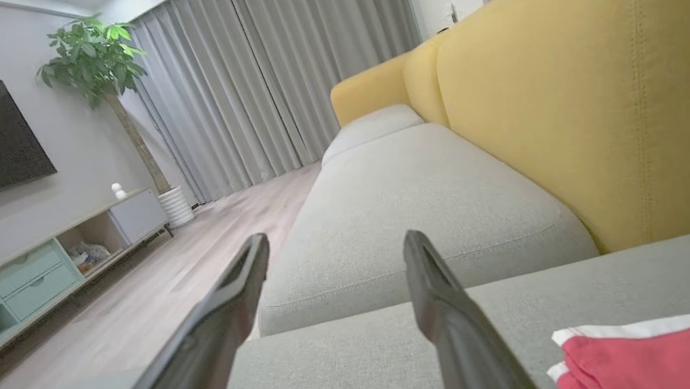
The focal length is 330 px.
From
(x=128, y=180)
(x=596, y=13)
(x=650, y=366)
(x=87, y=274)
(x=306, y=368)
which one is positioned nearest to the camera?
(x=650, y=366)

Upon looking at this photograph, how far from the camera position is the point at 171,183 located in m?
3.563

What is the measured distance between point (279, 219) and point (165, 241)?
1.369 metres

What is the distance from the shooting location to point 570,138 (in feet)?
1.679

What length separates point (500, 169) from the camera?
70.5 centimetres

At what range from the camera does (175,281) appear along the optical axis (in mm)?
1845

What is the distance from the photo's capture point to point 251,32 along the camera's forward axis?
3.406 m

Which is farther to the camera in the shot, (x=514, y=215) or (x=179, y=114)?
(x=179, y=114)

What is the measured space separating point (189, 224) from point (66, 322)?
140.4cm

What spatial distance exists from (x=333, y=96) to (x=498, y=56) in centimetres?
235.3

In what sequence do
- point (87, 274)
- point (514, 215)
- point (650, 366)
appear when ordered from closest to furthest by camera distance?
point (650, 366) → point (514, 215) → point (87, 274)

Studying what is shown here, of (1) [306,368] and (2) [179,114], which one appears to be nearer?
(1) [306,368]

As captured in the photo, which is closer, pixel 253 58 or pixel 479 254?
pixel 479 254

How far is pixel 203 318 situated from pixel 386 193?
694 mm

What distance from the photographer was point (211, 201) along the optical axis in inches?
155.49

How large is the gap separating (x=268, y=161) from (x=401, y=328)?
3.613 m

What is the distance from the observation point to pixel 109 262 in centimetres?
225.1

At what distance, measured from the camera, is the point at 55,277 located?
184.5cm

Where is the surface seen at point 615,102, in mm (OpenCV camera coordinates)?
(322, -110, 409)

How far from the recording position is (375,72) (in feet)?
8.950

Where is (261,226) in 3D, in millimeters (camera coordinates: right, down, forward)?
(-557, 215, 2215)

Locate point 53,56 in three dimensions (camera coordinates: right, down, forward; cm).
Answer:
(-246.1, -117.0, 273.2)

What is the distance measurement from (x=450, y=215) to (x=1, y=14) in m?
3.601
